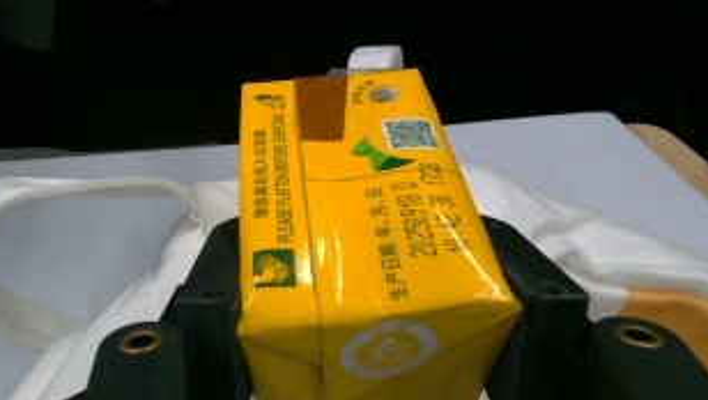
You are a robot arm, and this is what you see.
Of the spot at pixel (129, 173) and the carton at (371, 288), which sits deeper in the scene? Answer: Out of the spot at pixel (129, 173) and the carton at (371, 288), the one further from the camera is the spot at pixel (129, 173).
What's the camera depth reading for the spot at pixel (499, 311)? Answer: Relative to the camera, the spot at pixel (499, 311) sits at a depth of 6.8cm.
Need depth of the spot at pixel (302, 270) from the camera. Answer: The spot at pixel (302, 270) appears at a camera distance of 6.6cm.
